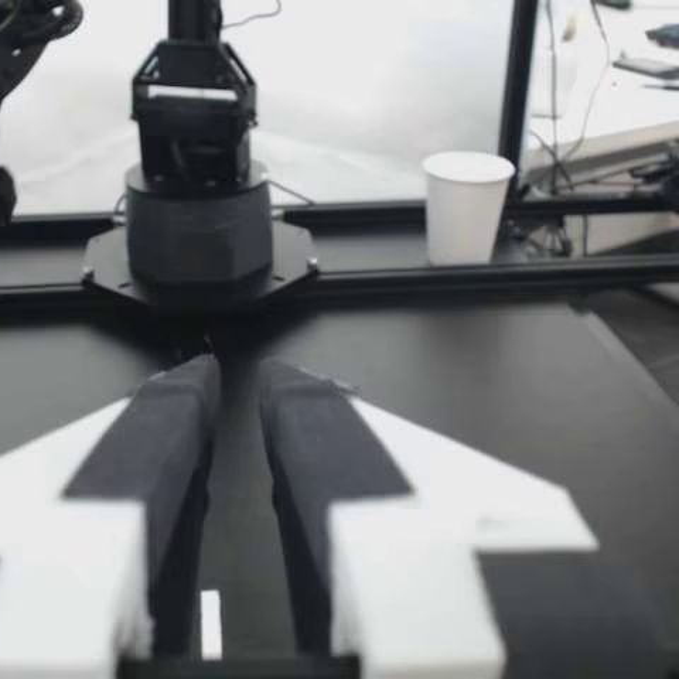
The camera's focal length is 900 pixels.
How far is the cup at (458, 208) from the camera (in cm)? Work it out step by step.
Real size ≈ 6.0 cm
Endpoints: (427, 208), (501, 208)
Size in pixels = 501 − 427 = 74 px
Distance = focal length × real size / size in pixels = 900 × 6.0 / 74 = 73.0 cm
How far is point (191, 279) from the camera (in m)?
0.699
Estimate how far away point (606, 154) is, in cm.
107.9
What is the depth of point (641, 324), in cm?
223.8
